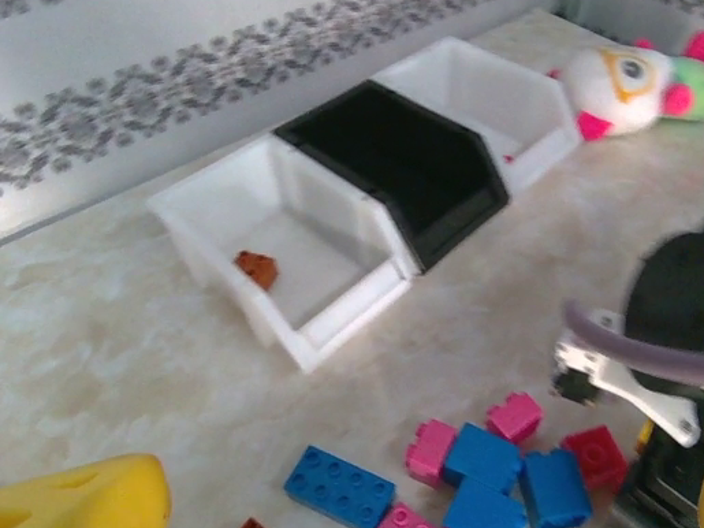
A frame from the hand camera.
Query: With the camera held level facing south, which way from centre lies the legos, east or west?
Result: west
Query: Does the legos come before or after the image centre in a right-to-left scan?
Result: before
